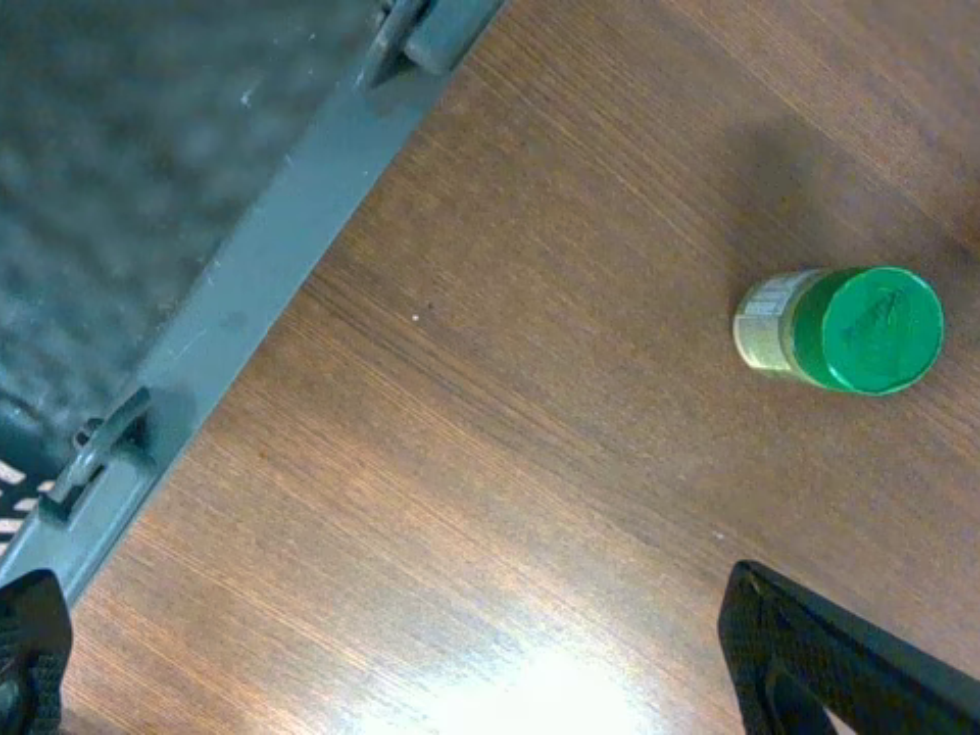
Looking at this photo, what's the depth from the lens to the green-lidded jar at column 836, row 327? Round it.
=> 34 cm
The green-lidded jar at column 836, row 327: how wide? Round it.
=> 6 cm
